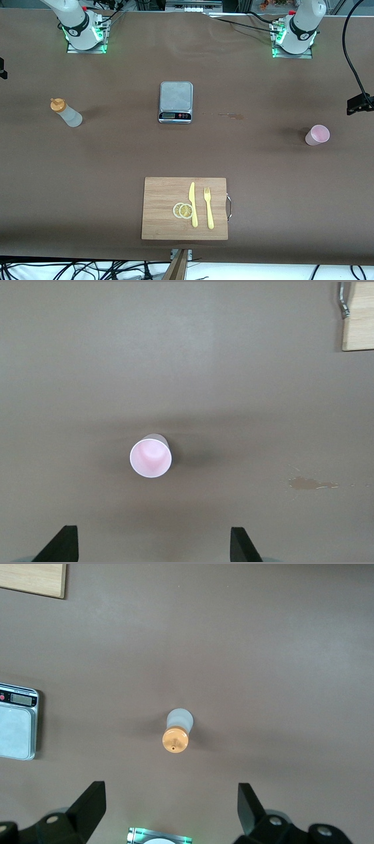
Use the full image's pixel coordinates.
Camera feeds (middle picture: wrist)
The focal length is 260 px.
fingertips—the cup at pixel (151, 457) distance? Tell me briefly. The separation between the fingertips and the cup at pixel (151, 457) measures 37.3 cm.
